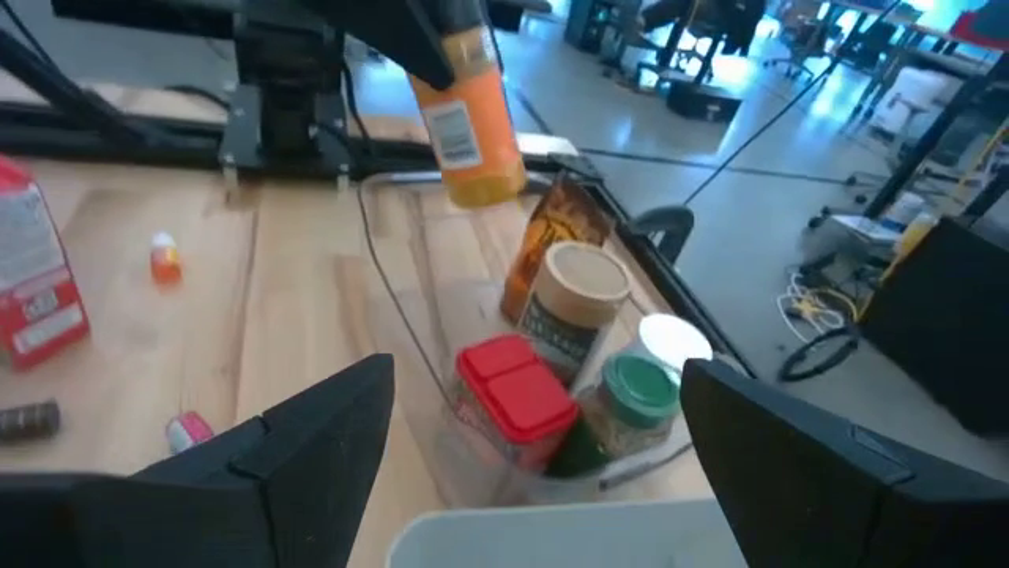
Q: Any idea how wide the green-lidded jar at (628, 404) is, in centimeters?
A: approx. 4.4 cm
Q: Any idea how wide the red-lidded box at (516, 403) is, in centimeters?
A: approx. 5.0 cm
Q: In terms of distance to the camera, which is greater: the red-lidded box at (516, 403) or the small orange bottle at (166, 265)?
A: the small orange bottle
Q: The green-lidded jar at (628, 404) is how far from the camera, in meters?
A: approx. 0.251 m
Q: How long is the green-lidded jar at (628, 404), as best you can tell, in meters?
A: approx. 0.062 m
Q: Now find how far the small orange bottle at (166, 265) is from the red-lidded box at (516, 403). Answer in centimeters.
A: approx. 28.9 cm
